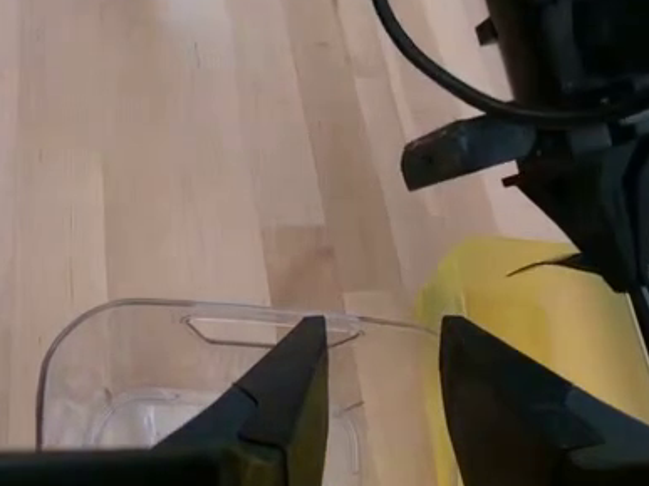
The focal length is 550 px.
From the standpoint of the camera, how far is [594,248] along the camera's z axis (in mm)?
264

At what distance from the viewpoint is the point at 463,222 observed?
1.353 feet

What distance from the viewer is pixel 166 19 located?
407 mm

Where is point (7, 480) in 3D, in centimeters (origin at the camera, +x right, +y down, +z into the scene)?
(-2.0, 1.5, 3.4)

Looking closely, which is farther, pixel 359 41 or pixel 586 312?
pixel 359 41

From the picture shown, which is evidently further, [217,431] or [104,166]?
[104,166]

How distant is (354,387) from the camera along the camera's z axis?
0.323 meters

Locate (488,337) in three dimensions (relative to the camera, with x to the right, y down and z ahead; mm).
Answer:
(29, 16, 93)

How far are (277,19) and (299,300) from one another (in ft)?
0.796

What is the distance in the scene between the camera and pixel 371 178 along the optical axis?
40.2 cm

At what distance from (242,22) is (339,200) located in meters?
0.167

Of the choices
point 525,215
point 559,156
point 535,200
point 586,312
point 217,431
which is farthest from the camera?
point 525,215

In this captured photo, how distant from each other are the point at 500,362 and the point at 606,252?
0.689ft

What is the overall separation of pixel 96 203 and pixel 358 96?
0.714ft

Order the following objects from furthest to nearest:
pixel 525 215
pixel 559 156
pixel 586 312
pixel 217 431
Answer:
1. pixel 525 215
2. pixel 586 312
3. pixel 559 156
4. pixel 217 431

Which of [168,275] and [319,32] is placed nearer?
[168,275]

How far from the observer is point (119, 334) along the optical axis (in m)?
0.294

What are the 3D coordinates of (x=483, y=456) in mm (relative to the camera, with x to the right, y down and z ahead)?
(24, 33, 81)

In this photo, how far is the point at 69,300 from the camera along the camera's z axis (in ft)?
0.961

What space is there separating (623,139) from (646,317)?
23.3 centimetres

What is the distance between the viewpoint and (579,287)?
0.379m

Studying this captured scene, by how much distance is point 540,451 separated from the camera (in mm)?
63

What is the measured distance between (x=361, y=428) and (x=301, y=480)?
254mm
